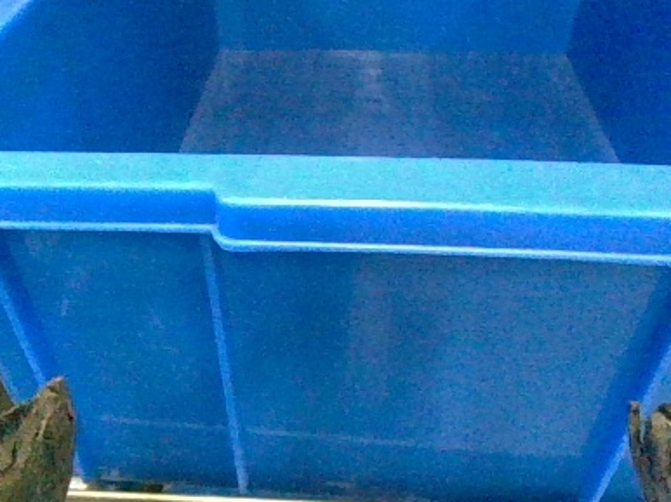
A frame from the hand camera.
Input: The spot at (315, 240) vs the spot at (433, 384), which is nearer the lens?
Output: spot at (315, 240)
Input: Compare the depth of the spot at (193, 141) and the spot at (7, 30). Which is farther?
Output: spot at (193, 141)
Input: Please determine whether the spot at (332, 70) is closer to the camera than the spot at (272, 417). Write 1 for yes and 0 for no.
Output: 0
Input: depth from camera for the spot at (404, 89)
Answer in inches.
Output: 22.6
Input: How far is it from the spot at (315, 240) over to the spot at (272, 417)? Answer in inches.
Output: 3.9
